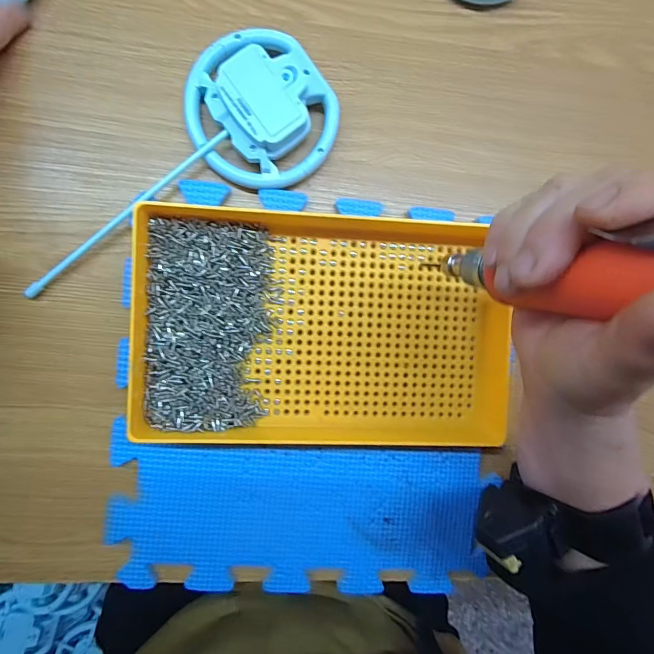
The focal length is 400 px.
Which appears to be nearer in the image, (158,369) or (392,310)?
(158,369)

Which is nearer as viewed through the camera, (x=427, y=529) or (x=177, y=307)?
(x=177, y=307)

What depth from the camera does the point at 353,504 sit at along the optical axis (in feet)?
0.975

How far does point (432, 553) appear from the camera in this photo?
1.007 ft

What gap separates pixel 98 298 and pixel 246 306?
108mm

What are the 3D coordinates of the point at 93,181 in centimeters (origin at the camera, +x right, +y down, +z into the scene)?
(-16.3, -10.2, 28.0)

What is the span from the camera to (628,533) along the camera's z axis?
21.4cm

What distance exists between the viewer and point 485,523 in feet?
0.719

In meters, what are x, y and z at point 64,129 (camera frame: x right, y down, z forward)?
(-0.181, -0.136, 0.276)

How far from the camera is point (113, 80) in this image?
0.916ft

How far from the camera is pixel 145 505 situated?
0.930 feet

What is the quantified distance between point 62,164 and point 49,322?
11.1 cm

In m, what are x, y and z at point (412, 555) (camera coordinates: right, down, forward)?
(0.065, 0.174, 0.305)

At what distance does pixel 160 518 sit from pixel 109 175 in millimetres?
246

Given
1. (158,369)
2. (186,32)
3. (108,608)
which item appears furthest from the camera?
(108,608)

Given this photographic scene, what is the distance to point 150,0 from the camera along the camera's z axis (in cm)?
28.0

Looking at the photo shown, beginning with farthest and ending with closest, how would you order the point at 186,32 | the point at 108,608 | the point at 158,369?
the point at 108,608
the point at 186,32
the point at 158,369

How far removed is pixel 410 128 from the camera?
0.303 m

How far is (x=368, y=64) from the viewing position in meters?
0.297

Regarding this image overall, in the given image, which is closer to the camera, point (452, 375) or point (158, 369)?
point (158, 369)

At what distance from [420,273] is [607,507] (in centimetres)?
17.3

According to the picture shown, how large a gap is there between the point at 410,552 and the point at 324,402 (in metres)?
0.136

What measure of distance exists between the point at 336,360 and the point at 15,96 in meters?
0.282
